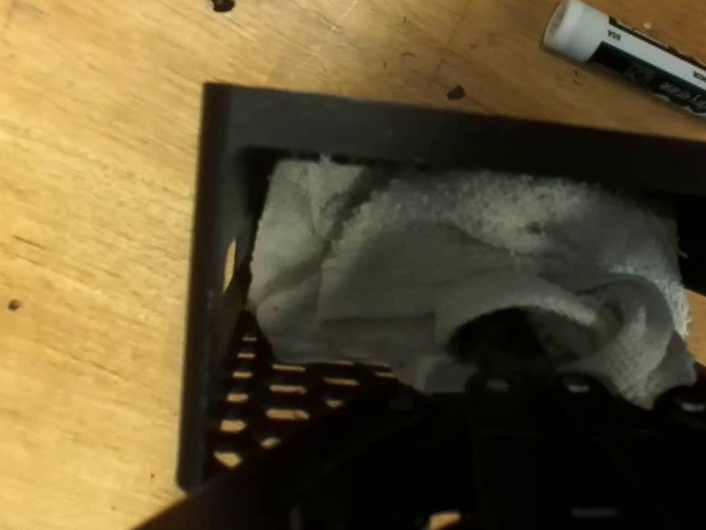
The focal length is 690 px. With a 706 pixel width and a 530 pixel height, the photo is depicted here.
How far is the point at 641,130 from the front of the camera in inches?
10.35

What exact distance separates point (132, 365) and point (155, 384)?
11 millimetres

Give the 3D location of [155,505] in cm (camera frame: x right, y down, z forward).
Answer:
(-7.7, 9.4, 27.4)

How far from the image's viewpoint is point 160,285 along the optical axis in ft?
0.851

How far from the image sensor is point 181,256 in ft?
0.847

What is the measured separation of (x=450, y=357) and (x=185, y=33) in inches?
6.02

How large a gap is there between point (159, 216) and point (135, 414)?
7.7cm

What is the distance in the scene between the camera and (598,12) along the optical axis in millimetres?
239

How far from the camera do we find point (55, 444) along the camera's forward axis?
0.267 m

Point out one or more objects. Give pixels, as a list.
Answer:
- white towel [425, 267]

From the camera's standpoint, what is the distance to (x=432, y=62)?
253 millimetres

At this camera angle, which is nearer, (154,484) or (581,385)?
(581,385)

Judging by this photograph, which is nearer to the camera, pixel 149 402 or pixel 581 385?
pixel 581 385

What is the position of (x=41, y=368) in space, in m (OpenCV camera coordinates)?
(-0.116, 0.038, 0.261)

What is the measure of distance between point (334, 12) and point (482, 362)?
155 millimetres

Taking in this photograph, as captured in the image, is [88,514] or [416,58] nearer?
[416,58]

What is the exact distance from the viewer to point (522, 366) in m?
0.138

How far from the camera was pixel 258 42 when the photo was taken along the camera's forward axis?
24.7 centimetres
